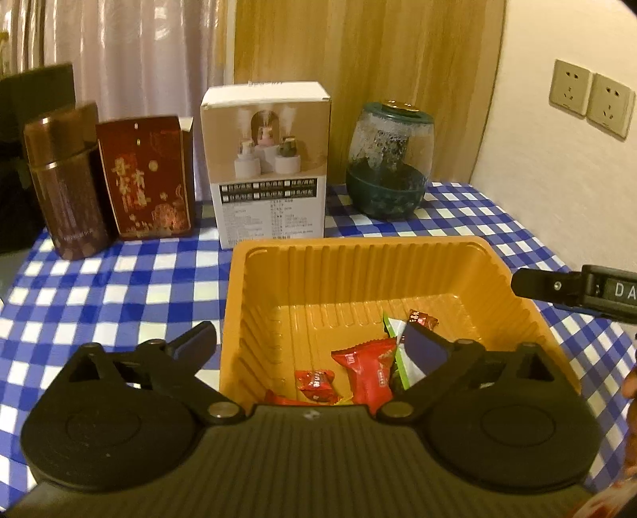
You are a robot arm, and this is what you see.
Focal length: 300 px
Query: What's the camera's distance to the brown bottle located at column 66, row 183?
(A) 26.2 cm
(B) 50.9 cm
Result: (A)
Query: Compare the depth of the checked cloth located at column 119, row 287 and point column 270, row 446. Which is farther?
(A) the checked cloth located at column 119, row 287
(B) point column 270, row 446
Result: (A)
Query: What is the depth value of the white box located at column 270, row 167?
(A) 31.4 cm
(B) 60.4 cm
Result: (A)
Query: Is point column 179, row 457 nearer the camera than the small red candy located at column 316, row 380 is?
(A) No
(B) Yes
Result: (B)
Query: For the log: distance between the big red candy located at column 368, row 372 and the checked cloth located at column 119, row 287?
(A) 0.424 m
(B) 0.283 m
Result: (B)
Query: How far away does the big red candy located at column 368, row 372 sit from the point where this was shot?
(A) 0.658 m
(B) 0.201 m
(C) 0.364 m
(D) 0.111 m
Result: (B)
